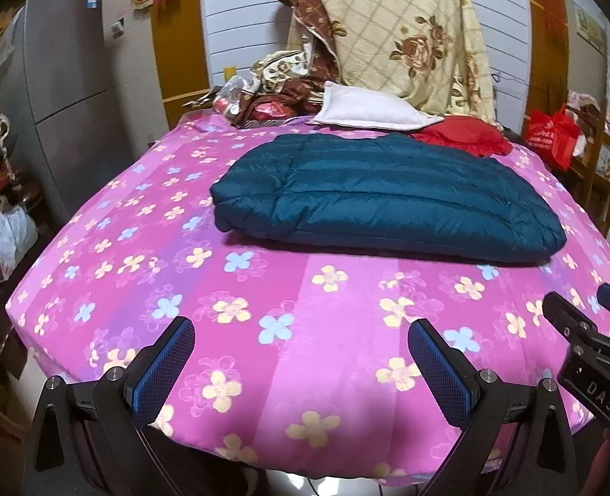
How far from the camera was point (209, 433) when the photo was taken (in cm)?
16.9

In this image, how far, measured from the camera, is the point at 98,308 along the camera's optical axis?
0.268 m

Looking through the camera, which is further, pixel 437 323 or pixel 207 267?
pixel 207 267

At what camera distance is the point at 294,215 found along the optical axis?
0.303 meters

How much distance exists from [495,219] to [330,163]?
0.249 metres

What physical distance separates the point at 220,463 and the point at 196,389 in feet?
0.253

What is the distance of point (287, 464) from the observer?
15.2 cm

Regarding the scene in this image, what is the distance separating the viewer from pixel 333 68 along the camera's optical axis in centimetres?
91.7

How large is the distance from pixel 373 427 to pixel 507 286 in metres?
0.261

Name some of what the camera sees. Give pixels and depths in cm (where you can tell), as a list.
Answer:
- grey fridge (66,104)
- pink flowered sheet (305,304): 27.6 cm

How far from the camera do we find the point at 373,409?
186 millimetres

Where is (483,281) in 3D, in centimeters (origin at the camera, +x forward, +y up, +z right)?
(28.2, -4.3, 23.9)

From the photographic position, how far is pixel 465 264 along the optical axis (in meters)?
0.307

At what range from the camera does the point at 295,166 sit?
362 mm

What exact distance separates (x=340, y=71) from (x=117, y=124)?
4.150 ft

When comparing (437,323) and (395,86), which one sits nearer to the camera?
(437,323)

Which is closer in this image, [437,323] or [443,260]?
[437,323]

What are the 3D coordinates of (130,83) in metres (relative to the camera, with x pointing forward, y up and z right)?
(1.128, 1.084, -1.136)
